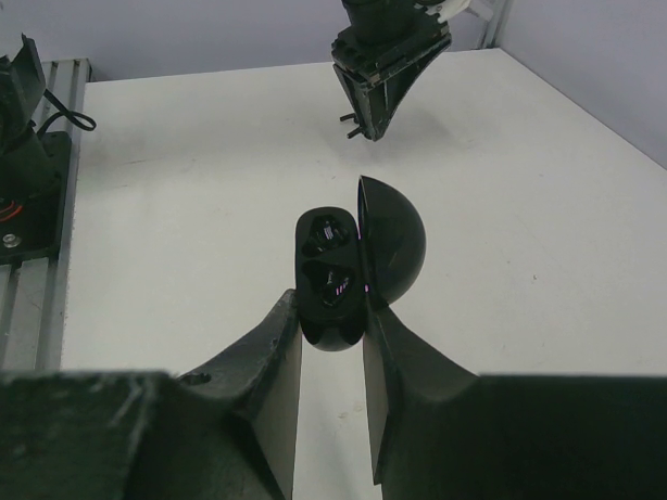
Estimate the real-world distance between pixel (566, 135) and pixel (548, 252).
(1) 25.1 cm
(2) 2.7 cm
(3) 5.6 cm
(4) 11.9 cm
(1) 25.1 cm
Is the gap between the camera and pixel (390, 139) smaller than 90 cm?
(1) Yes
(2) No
(1) Yes
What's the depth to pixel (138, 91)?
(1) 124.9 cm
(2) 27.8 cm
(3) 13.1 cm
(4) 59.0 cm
(4) 59.0 cm
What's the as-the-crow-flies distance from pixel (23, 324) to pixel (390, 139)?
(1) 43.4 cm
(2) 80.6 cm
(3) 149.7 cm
(1) 43.4 cm
